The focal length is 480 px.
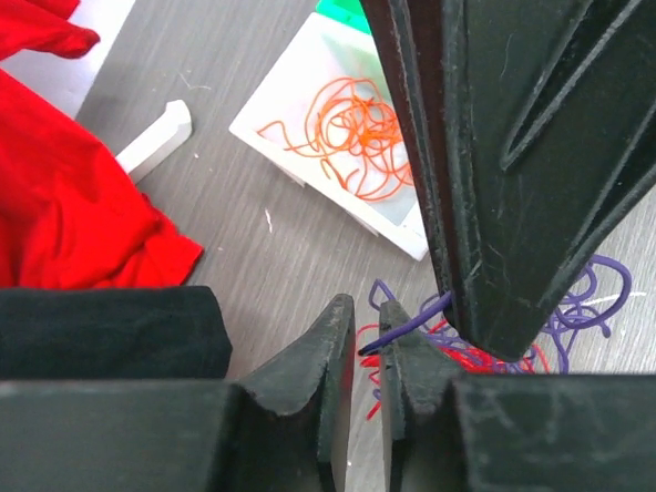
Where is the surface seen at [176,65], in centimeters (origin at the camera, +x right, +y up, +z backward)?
(-17.2, 20.6, -56.6)

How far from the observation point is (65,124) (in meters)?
0.44

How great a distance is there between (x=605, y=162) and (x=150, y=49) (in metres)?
0.62

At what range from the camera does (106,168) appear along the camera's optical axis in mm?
465

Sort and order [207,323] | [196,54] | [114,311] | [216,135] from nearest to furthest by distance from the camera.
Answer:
[114,311]
[207,323]
[216,135]
[196,54]

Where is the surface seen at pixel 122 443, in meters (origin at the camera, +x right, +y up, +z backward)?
(-0.014, -0.013, -0.033)

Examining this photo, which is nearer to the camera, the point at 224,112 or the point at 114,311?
the point at 114,311

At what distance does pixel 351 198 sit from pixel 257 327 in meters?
0.16

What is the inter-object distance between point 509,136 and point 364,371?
0.32m

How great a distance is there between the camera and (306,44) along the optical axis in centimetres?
38.9

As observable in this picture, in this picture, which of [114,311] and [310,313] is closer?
[114,311]

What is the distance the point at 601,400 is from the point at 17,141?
1.702ft

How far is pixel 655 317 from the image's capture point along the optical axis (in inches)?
11.78

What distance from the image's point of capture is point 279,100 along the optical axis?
40.5 centimetres

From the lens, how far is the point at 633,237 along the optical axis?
31.8 centimetres

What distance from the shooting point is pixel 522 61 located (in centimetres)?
7.2

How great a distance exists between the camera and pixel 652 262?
30.9 centimetres

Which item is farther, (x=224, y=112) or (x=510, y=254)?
(x=224, y=112)

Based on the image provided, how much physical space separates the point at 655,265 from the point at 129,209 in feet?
1.47

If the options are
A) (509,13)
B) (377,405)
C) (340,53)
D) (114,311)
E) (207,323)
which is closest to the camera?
(509,13)

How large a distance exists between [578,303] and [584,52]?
28.8 centimetres

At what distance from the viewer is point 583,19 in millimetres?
72

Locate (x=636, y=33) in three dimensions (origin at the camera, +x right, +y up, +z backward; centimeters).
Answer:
(5.0, 3.4, -7.3)
